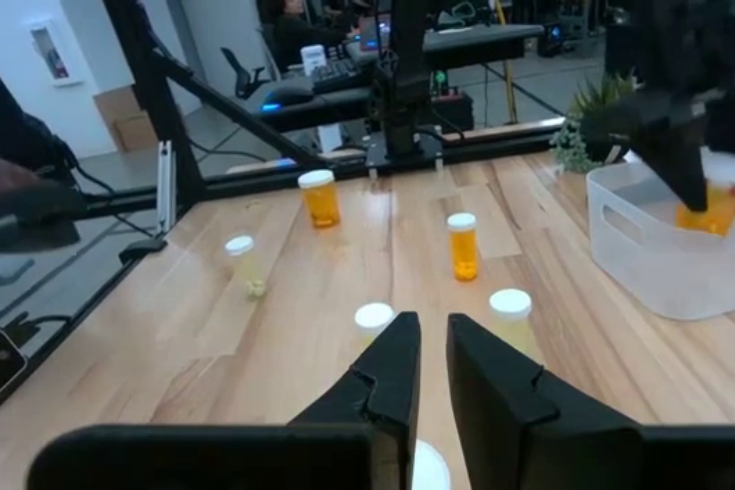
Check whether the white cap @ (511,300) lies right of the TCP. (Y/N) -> Y
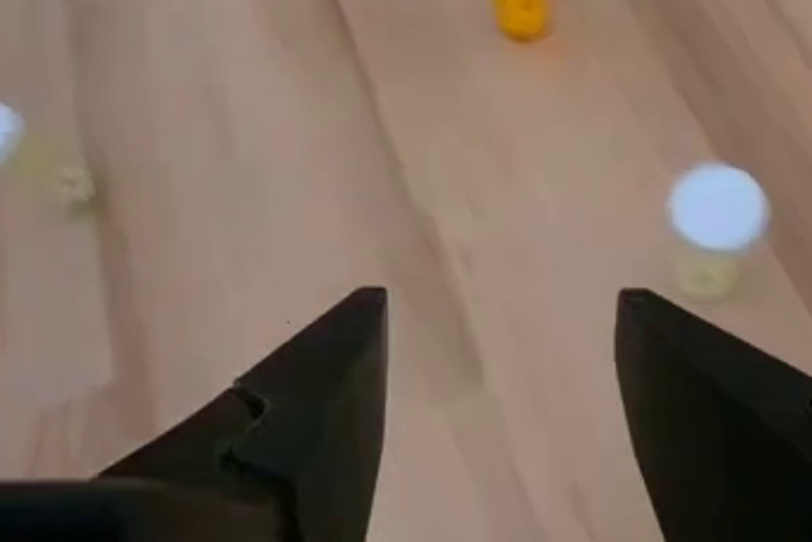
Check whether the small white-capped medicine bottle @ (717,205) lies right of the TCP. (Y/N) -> Y
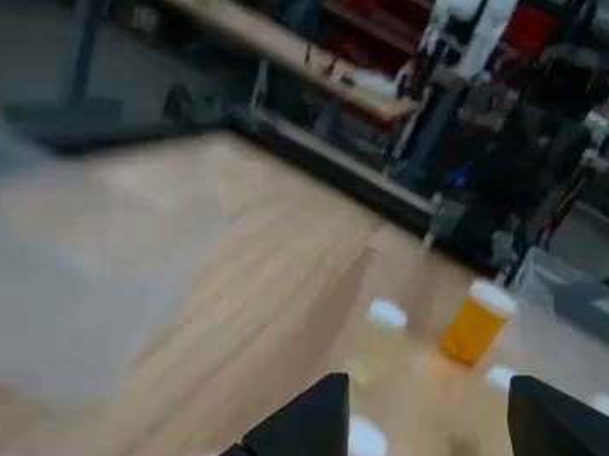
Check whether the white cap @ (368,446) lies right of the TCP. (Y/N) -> N
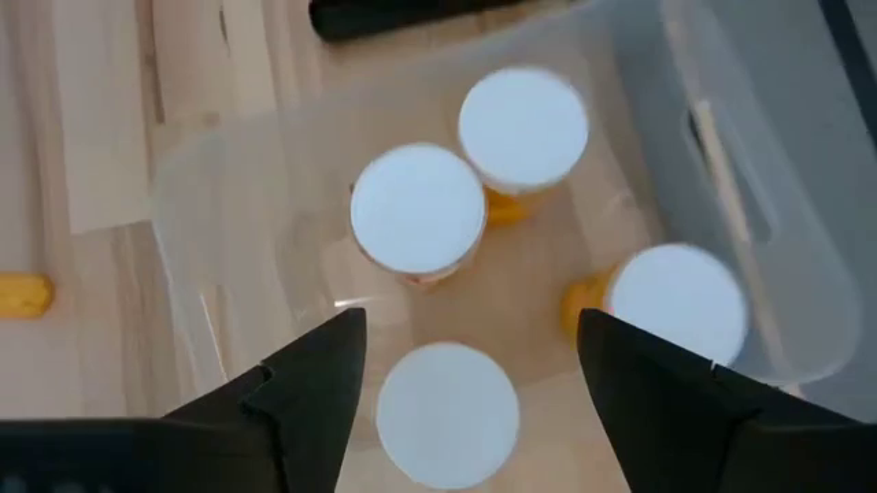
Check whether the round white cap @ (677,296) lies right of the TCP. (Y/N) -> Y
